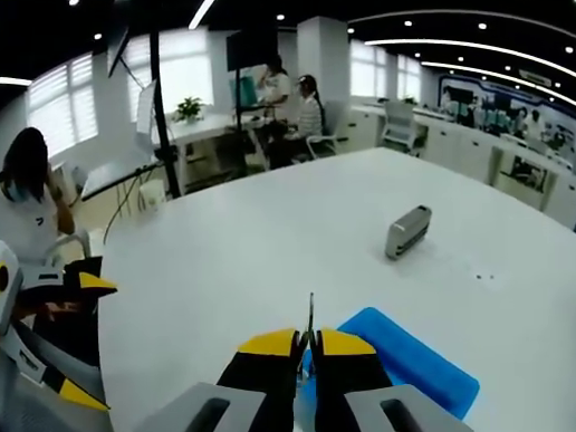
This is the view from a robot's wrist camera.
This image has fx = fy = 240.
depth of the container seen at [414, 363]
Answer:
around 19.5cm
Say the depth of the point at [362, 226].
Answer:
around 47.9cm
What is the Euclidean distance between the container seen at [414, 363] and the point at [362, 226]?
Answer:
around 31.8cm
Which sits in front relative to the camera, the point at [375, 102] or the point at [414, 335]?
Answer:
the point at [414, 335]
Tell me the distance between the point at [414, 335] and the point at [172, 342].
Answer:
around 32.3cm
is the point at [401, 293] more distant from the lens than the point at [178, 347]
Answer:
yes
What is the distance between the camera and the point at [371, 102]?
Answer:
around 511.6cm
